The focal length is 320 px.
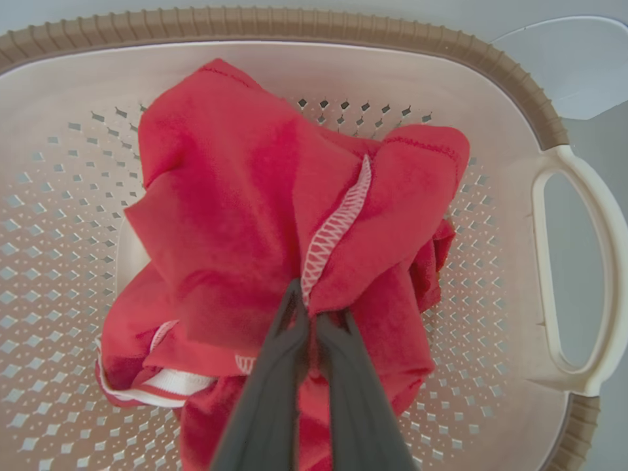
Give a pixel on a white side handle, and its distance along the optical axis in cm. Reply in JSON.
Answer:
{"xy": [618, 274], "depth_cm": 11.1}

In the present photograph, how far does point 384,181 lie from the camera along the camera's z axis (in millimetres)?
107

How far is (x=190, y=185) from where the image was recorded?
0.399ft

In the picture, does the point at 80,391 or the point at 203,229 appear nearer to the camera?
the point at 203,229

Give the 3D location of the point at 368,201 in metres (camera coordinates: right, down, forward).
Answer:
(0.018, -0.011, 0.102)

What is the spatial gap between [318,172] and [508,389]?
0.153 metres

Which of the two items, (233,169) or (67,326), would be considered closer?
(233,169)

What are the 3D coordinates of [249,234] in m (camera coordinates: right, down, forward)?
(-0.022, 0.000, 0.112)

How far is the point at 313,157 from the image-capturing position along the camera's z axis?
0.362 feet

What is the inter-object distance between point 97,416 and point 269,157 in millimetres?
190

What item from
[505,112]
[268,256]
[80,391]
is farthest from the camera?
[80,391]

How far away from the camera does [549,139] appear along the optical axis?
13.6 centimetres

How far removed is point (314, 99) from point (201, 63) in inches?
2.16

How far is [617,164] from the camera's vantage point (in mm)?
287

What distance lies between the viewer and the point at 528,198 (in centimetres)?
15.1

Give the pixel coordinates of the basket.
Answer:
(324, 23)

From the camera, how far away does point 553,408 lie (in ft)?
0.456

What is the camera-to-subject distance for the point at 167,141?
0.125 meters

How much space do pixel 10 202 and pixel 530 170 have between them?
0.252 metres
